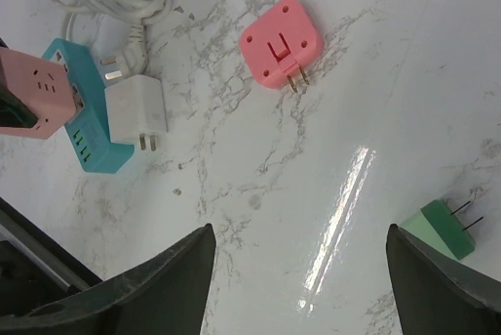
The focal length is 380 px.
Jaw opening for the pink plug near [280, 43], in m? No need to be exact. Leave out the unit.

0.07

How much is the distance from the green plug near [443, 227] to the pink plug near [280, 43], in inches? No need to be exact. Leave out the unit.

8

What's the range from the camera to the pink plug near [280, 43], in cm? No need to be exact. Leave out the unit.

31

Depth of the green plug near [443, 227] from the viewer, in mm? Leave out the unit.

247

